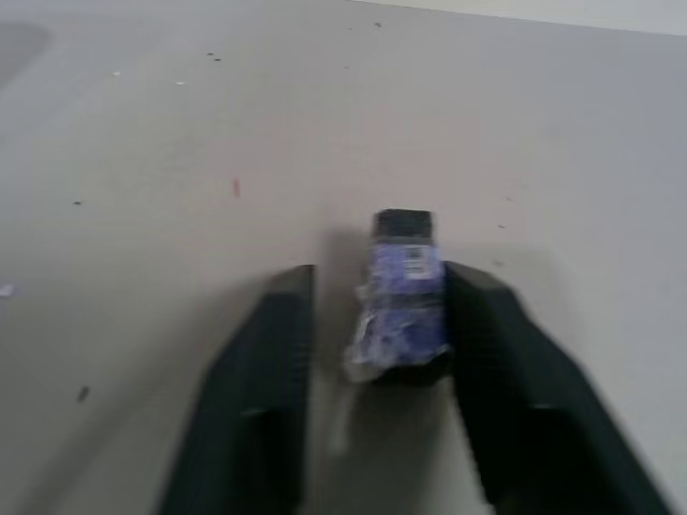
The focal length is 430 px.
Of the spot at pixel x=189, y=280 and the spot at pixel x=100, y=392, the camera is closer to the spot at pixel x=100, y=392.
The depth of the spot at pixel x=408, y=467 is 81 mm.
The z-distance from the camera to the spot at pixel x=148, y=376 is 85 mm.
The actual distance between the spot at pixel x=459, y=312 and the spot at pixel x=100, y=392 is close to 72 mm.
